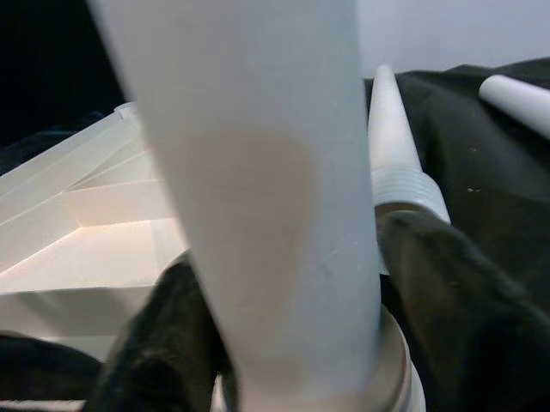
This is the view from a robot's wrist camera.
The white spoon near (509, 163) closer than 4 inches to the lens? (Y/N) I'd need a view that shows the white spoon, and this one doesn't.
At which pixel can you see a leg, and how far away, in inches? (258, 197), 2.1 inches
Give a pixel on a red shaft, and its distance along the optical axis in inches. I can't spot any red shaft.
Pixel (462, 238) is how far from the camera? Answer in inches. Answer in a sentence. That's 2.8 inches.
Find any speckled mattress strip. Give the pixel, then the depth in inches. I don't see the speckled mattress strip anywhere in the frame.
